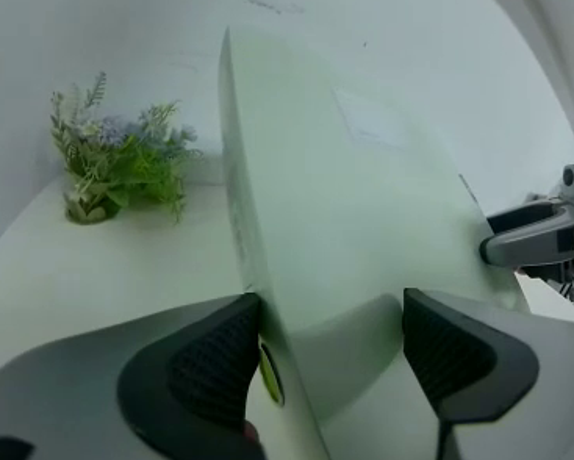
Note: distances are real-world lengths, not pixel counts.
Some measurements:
Distance, pixel (x=268, y=302) to pixel (x=346, y=44)?

Approx. 0.385 meters

Is it pixel (x=324, y=288) or pixel (x=504, y=255) that's closer to the camera?

Pixel (x=324, y=288)

I need the actual distance from pixel (x=427, y=298) to pixel (x=479, y=124), not the on-screen one.

Approx. 0.676 meters

Compute the depth of pixel (x=346, y=44) in camera coordinates.

Approx. 0.288 meters

depth of pixel (x=268, y=302)

Approx. 0.088 meters

